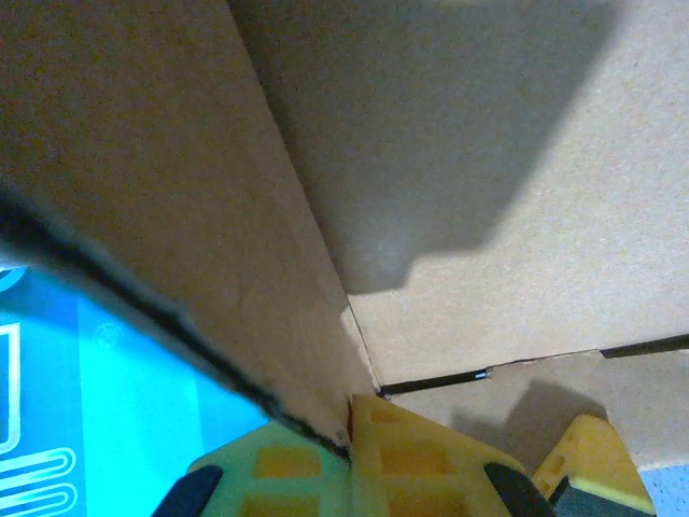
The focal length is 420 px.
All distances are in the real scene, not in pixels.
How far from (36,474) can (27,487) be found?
0.80 inches

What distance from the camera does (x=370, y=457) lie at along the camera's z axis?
6.6cm

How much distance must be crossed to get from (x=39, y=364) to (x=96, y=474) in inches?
8.36

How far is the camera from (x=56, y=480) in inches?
26.30

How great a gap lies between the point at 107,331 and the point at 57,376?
4.17 inches

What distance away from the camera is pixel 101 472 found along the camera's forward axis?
674mm

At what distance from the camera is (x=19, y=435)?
2.245 feet

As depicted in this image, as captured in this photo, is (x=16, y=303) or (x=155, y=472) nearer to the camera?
(x=155, y=472)

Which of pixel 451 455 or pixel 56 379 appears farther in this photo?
pixel 56 379

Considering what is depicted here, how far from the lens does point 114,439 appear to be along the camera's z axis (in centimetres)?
68.8

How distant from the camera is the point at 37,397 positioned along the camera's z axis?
70.1 cm

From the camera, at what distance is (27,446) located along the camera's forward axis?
680mm

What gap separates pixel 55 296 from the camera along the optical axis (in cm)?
75.0

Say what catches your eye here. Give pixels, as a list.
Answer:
- box floor (517,162)

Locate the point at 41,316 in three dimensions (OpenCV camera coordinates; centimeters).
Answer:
(-54.0, 9.4, 74.0)

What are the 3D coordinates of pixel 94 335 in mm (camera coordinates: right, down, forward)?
(-443, 128, 734)

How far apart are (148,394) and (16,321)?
0.899 ft
